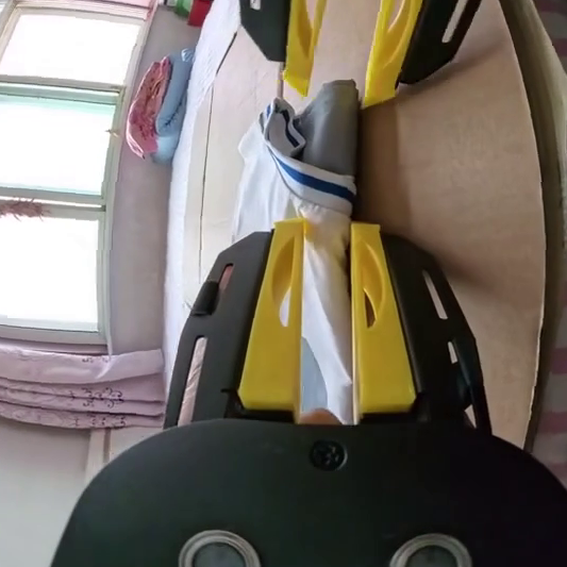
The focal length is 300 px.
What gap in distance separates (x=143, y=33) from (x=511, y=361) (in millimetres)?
4379

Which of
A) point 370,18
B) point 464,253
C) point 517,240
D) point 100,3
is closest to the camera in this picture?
point 517,240

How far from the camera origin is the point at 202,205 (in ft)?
3.642

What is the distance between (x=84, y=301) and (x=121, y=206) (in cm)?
119.7

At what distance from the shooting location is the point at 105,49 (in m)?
2.669

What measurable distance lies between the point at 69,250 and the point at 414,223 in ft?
12.151

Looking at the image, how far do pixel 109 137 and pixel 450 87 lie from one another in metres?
3.797

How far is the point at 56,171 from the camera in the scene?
107.53 inches

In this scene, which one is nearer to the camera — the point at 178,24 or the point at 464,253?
the point at 464,253

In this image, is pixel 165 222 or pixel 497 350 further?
pixel 165 222

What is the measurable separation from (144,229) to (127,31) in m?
2.746

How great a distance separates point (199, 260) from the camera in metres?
1.161

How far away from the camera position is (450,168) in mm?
201

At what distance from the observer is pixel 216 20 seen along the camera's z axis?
1.306 m

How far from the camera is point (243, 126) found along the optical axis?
26.61 inches

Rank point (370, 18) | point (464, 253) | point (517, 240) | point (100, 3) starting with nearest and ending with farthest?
point (517, 240) → point (464, 253) → point (370, 18) → point (100, 3)

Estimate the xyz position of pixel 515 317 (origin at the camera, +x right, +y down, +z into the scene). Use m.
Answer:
(0.160, 0.031, 0.170)

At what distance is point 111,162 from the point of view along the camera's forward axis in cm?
282.5

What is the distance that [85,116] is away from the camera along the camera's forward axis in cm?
277.1

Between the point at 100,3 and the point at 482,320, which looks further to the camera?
the point at 100,3

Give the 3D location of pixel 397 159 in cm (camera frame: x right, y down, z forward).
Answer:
(10.6, -11.5, 24.8)

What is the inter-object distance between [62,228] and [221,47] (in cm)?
285.2

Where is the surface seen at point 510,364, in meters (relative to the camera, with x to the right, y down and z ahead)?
(0.159, 0.066, 0.174)
